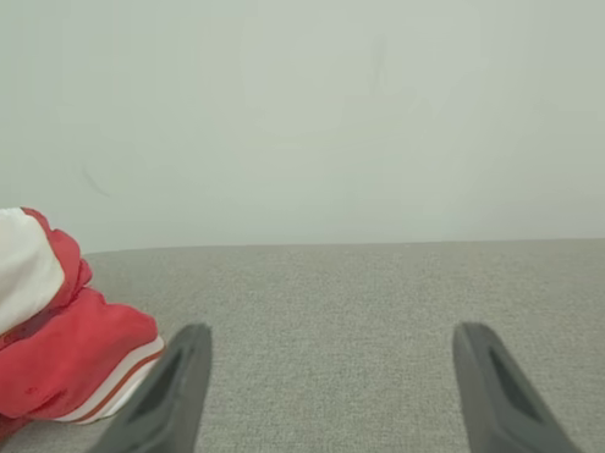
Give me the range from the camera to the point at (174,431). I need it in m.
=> Roughly 0.081 m from the viewpoint.
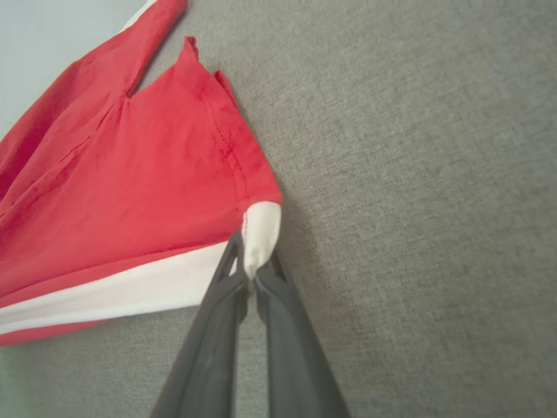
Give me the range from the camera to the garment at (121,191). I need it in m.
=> Roughly 0.180 m from the viewpoint.
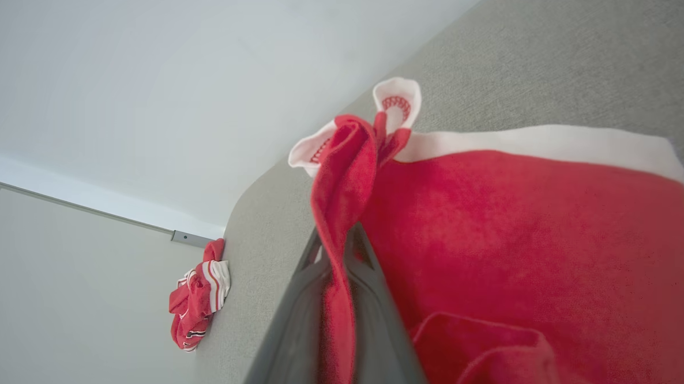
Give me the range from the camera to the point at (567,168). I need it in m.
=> Roughly 0.137 m from the viewpoint.
